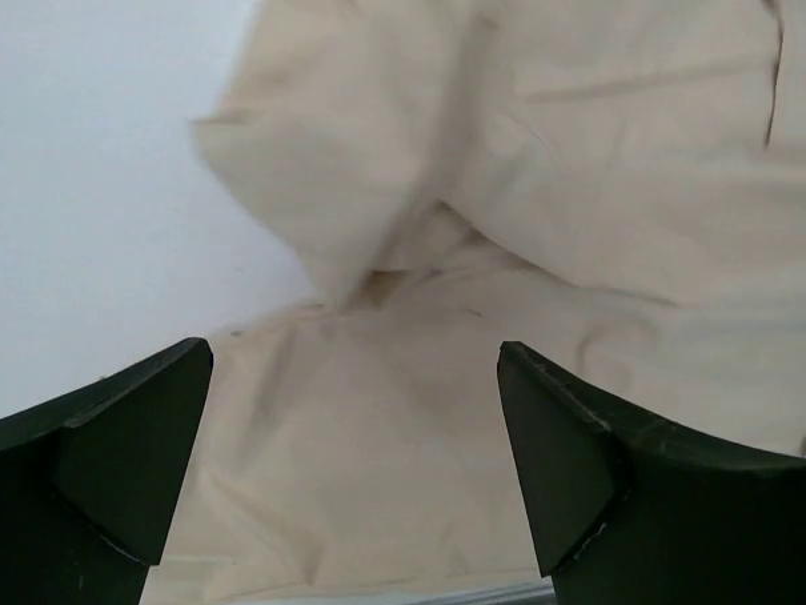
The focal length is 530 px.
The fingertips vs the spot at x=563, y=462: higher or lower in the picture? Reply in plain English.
The fingertips are higher in the picture.
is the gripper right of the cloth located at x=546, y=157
no
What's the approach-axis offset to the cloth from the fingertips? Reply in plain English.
15.4 centimeters more.
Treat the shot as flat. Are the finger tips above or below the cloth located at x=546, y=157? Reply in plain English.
In the shot, the finger tips are below the cloth located at x=546, y=157.
